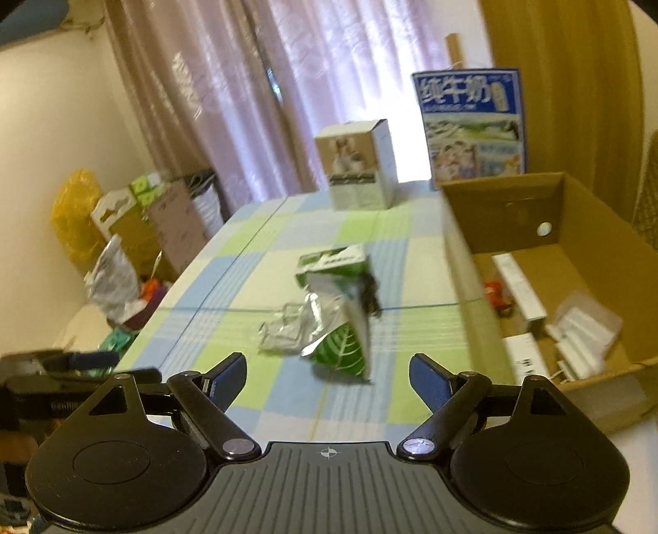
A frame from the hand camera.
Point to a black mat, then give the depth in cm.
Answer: Not in frame
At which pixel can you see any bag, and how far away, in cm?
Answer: <324, 328>, 35 centimetres
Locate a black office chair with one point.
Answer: No black office chair in this image
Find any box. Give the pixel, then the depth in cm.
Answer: <331, 263>, 48 centimetres
